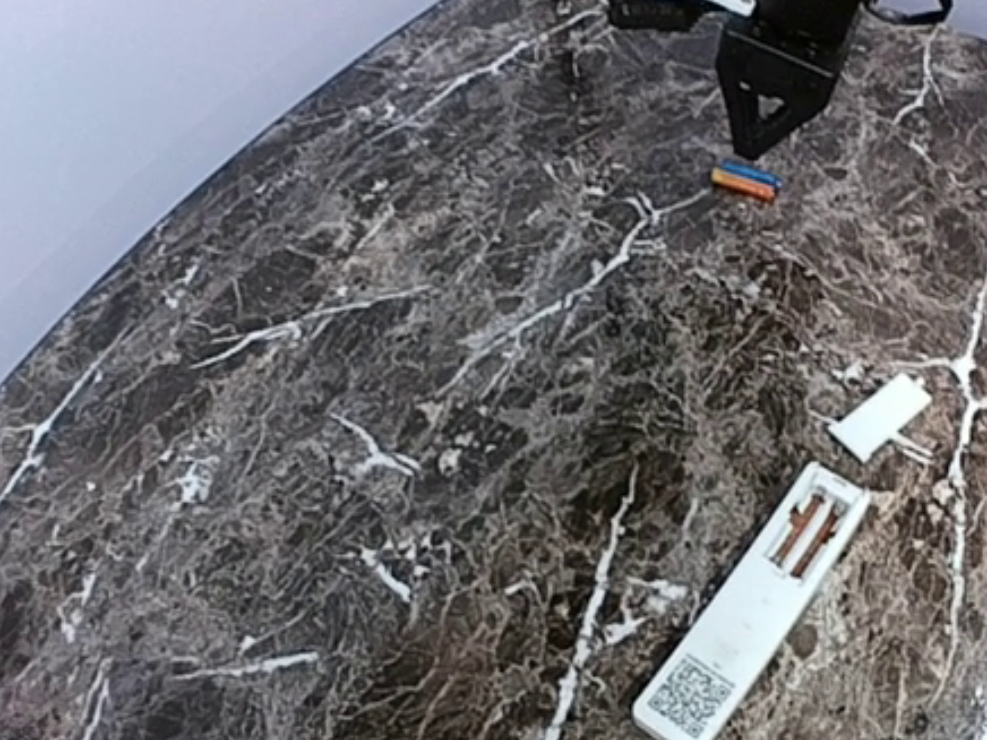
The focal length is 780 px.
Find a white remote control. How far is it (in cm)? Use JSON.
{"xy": [721, 657], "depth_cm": 31.4}
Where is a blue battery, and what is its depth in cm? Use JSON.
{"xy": [732, 166], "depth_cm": 50.3}
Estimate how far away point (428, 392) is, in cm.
43.5
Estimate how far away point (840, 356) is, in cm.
41.5
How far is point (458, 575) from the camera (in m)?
0.372
